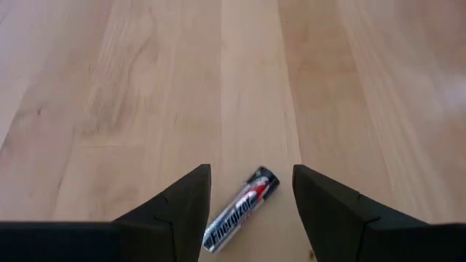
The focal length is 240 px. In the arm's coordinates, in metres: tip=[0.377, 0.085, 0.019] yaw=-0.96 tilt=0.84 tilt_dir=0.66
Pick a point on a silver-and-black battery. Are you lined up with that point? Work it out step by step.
Silver-and-black battery: at (240, 209)
Where the gripper would land, going straight down: (255, 184)
Gap right in the image ≈ -0.009 m
Gap up in the image ≈ -0.012 m
Image right, in the arm's axes = (cos(yaw), sin(yaw)) = (cos(-0.96), sin(-0.96)) = (0.574, -0.819)
Image up, in the arm's axes = (-sin(yaw), cos(yaw)) = (0.819, 0.574)
Move = gap right × image right + gap up × image up = -0.009 × (0.574, -0.819) + (-0.012) × (0.819, 0.574) = (-0.015, 0.000) m
Goal = tip + move = (0.377, 0.085) + (-0.015, 0.000) = (0.362, 0.085) m
Distance to move = √((-0.015)² + 0.000²) = 0.015 m
Lined up (within 0.02 m)? 0.015 < 0.02, so yes
